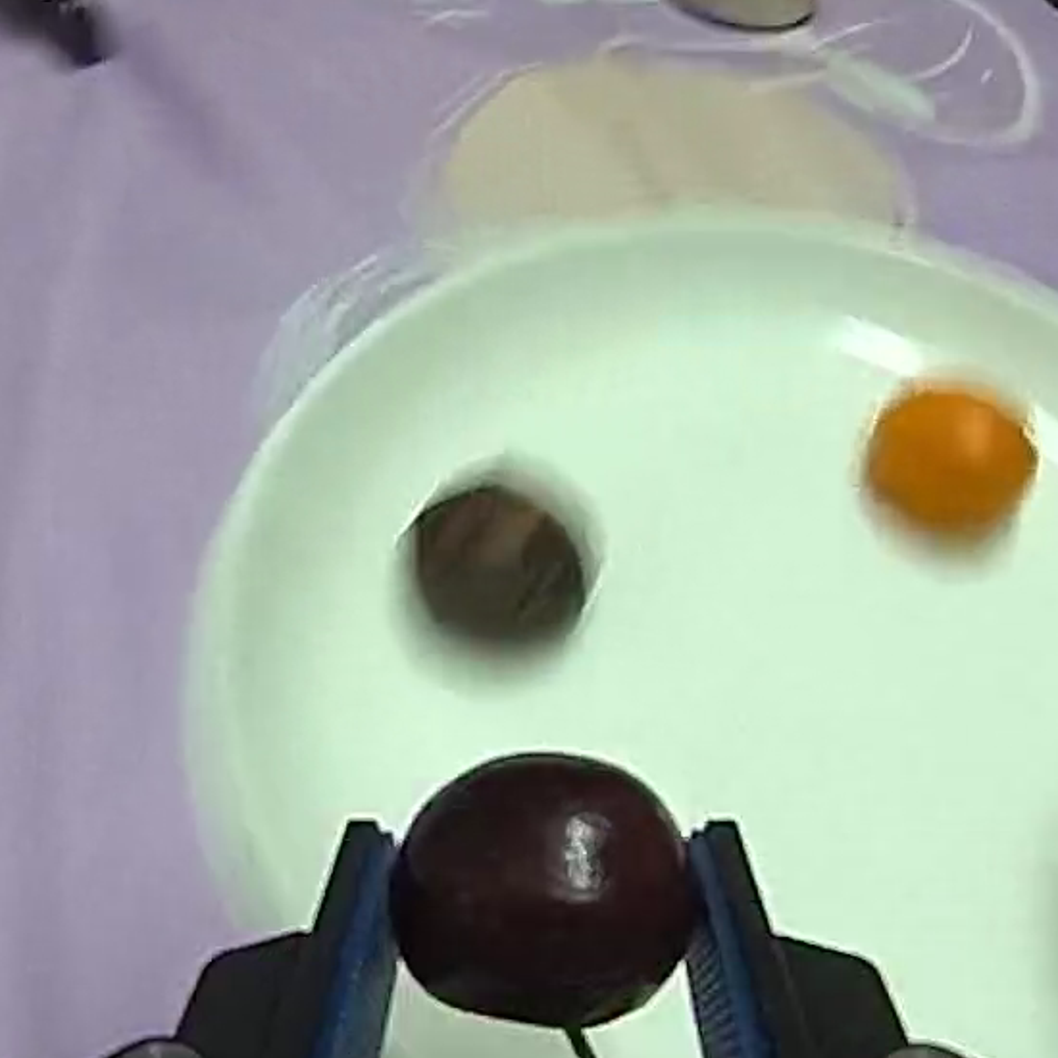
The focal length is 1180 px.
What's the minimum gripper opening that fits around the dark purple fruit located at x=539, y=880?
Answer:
2.9 centimeters.
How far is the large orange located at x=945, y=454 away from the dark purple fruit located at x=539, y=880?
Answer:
18.5 centimeters.
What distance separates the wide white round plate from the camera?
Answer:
24.0 centimeters.
